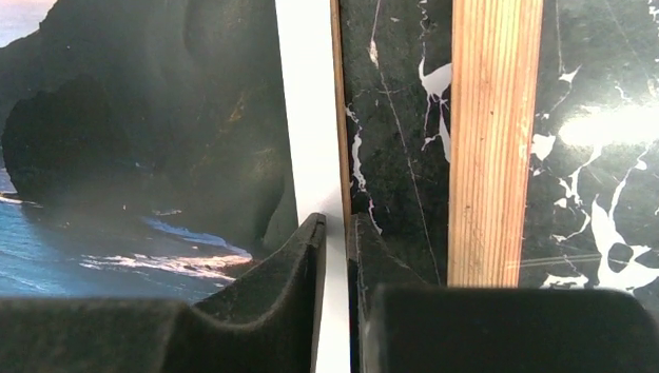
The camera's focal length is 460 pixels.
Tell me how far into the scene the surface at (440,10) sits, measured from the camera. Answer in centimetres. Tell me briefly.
The z-distance from the camera to the surface at (440,10) is 11.7 cm.

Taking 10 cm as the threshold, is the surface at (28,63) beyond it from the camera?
Yes

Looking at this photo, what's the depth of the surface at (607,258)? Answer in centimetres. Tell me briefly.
The distance from the camera to the surface at (607,258) is 12.9 cm.

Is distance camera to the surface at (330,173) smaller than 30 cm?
Yes

